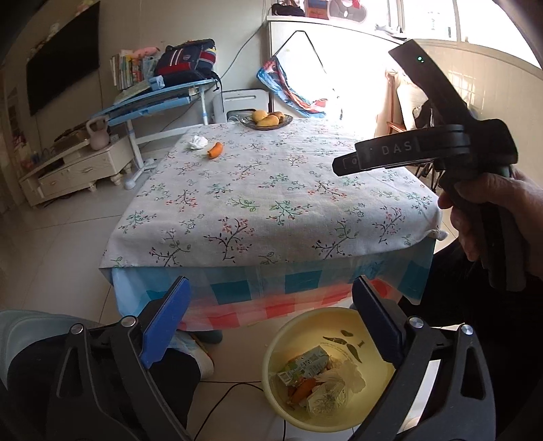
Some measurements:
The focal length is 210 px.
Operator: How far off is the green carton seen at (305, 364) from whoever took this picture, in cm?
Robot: Maybe 39.4 cm.
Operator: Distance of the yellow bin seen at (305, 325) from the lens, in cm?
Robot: It's roughly 33.3 cm from the lens.
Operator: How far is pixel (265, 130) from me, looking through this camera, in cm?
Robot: Roughly 51.7 cm from the viewpoint.
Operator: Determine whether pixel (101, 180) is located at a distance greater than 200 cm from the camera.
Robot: No.
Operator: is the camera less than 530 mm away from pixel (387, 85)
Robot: No.
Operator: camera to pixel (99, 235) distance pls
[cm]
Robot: The camera is 84.8 cm from pixel (99, 235).
